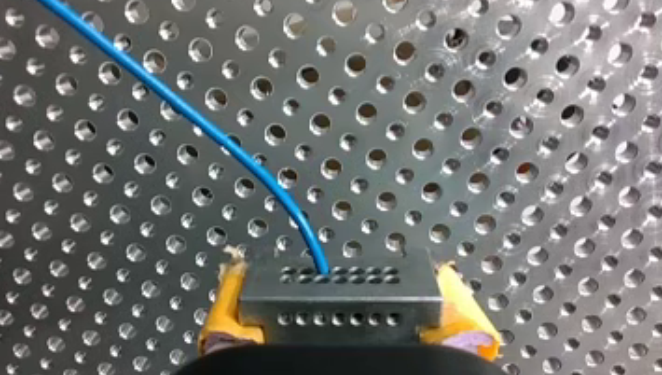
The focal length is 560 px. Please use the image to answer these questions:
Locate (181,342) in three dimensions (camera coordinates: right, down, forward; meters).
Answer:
(-0.074, 0.077, 0.275)

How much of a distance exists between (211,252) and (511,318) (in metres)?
0.142

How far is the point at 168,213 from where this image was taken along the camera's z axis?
252mm

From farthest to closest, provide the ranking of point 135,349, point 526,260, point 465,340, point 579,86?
point 135,349 > point 526,260 > point 579,86 > point 465,340

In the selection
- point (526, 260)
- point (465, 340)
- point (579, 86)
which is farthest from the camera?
point (526, 260)

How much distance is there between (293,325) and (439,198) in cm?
14.3

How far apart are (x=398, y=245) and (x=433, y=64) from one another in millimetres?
80

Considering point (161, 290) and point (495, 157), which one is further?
point (161, 290)

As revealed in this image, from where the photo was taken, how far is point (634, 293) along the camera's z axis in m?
0.251

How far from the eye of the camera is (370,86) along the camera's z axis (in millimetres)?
228

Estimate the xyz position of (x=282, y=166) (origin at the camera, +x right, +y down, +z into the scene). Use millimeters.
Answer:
(-21, -9, 242)

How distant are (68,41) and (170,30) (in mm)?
42

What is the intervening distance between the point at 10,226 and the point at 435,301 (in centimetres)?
22.6

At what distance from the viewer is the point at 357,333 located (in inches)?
4.42

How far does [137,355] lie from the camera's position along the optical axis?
0.918 feet

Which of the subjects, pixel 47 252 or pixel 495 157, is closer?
pixel 495 157

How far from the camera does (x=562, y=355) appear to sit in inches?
10.39

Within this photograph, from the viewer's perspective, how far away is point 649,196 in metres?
0.236

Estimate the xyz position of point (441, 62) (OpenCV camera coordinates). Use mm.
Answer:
(43, -49, 223)

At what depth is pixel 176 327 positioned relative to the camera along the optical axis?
272 millimetres

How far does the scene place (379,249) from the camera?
0.825ft

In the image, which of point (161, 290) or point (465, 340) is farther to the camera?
point (161, 290)

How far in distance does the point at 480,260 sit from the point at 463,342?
14.5cm
